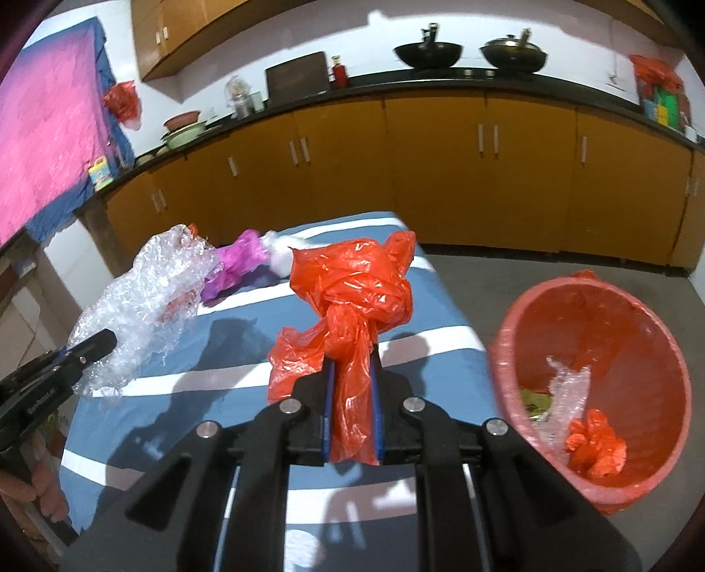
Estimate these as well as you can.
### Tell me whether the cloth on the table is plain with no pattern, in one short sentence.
No, it has stripes.

### i need the depth for the surface at (346,395)
Report lengths in cm.
10.0

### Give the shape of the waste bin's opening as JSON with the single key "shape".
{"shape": "round"}

### How far does the surface at (444,77) lie from the point of view of this shot? Report lengths in cm.
79.5

### What's the range from the camera to the surface at (185,107)? Report lengths in cm.
155.3

### The surface at (264,312) or the knotted red plastic bag at (353,290): which one is farther away from the camera?
surface at (264,312)

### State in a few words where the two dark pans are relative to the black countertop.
On top of the countertop

